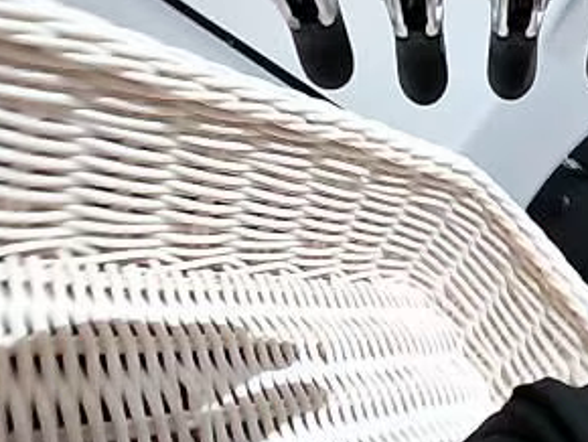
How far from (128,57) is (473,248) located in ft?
0.585

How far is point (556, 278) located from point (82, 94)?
20.0 cm

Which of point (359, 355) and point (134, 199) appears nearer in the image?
point (134, 199)

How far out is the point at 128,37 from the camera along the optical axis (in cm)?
19.6

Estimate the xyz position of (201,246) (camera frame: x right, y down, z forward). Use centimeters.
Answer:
(-3.3, 1.0, 24.7)

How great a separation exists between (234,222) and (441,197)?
102 mm

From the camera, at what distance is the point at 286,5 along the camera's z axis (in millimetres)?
143

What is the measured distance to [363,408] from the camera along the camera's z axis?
0.790 feet

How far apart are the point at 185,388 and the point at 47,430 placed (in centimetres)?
4.2

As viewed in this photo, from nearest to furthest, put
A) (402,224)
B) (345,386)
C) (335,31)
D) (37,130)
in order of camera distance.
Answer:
(335,31), (37,130), (345,386), (402,224)

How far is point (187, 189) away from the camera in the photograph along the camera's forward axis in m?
0.229

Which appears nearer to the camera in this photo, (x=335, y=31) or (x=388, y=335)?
(x=335, y=31)

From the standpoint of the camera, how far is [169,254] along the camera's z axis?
24.1 centimetres

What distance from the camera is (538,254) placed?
27.9cm

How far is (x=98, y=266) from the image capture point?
229mm

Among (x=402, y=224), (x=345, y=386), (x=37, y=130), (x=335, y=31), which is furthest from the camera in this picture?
(x=402, y=224)

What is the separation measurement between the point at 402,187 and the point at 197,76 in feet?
0.354

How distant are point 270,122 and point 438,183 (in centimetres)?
9.7

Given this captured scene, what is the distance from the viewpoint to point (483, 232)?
0.298 meters

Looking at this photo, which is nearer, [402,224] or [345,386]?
[345,386]

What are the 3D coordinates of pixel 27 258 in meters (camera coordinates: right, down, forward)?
(-0.079, 0.012, 0.217)

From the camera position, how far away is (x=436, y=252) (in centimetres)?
30.8

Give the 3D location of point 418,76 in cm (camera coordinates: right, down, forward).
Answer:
(3.2, -3.7, 16.1)
